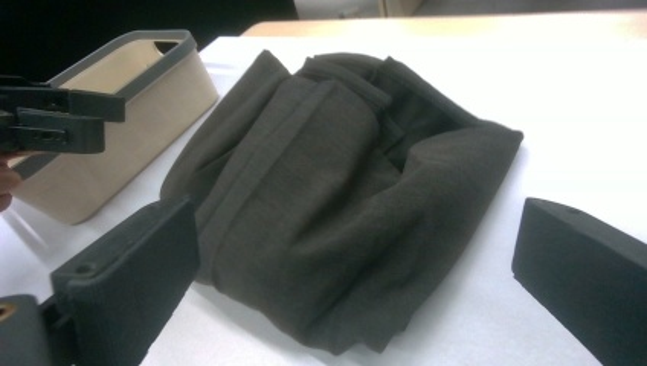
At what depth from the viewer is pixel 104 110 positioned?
288mm

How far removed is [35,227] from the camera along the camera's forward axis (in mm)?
385

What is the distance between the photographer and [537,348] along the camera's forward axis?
173mm

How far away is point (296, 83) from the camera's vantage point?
261 millimetres

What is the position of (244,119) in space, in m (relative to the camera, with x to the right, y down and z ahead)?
(-0.070, -0.057, 0.298)

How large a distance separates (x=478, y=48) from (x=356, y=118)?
0.23 metres

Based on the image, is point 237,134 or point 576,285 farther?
point 237,134

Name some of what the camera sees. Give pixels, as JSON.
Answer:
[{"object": "bin", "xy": [130, 121]}]

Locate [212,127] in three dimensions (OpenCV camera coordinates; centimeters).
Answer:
(-10.3, -5.2, 31.1)

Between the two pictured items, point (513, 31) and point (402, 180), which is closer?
point (402, 180)

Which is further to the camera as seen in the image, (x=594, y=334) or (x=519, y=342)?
(x=519, y=342)

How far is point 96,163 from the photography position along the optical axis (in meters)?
0.35

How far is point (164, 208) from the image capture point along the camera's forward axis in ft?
0.26

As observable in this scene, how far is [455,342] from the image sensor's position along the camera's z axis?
18.6 cm

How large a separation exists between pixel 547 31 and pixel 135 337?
46.0cm

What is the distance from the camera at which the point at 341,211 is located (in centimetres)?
20.4

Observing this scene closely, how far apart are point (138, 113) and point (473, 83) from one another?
14.29 inches

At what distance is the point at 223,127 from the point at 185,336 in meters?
0.17
